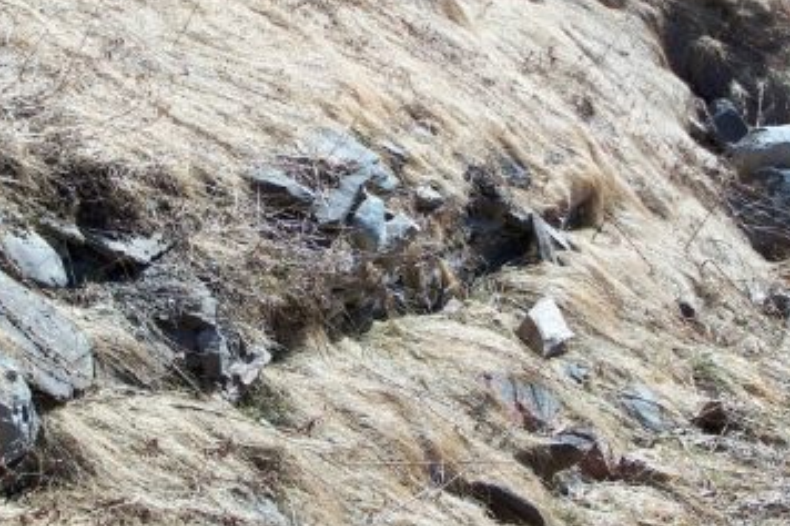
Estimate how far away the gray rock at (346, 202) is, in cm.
741.8
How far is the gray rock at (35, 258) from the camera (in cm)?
617.4
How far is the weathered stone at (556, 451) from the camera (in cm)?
720.7
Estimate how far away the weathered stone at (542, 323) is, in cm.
807.0
